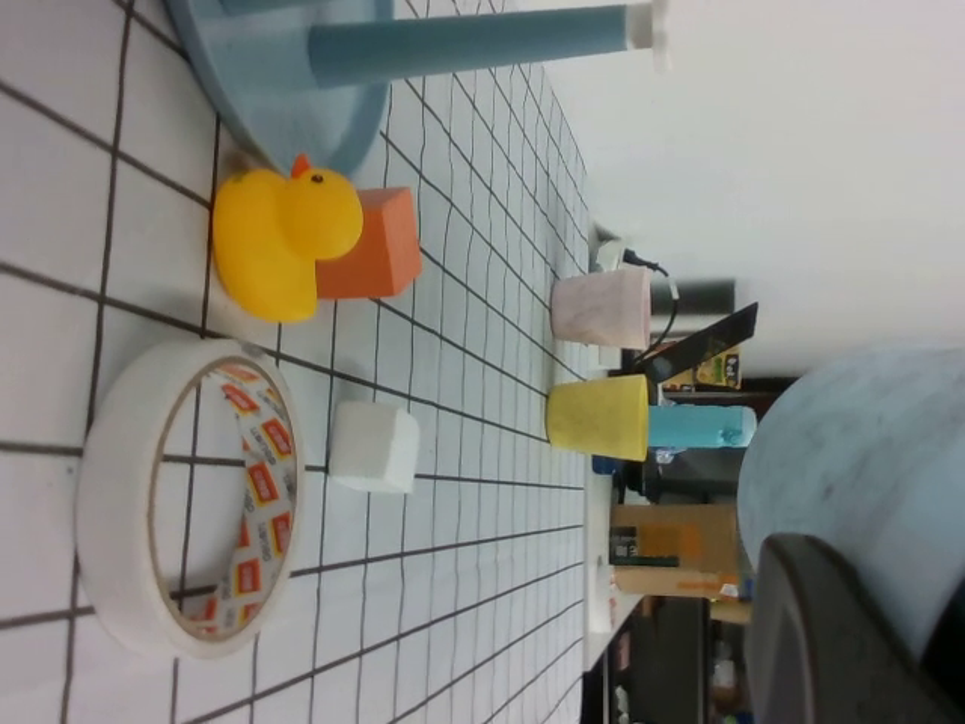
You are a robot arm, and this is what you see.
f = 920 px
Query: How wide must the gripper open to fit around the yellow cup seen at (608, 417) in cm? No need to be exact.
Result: 9 cm.
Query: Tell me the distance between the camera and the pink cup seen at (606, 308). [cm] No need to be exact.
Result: 83 cm.
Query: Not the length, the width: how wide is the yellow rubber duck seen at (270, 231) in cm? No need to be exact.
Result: 4 cm.
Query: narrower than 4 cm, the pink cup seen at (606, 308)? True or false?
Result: False.
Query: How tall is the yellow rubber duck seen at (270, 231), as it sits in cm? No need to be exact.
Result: 4 cm.
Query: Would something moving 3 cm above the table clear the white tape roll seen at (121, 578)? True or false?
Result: True.
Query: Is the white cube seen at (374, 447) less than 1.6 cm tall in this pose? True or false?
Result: False.
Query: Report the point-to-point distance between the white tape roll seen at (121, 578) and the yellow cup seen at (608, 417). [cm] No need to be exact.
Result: 59 cm.
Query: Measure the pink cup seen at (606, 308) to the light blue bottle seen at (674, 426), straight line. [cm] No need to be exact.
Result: 60 cm.
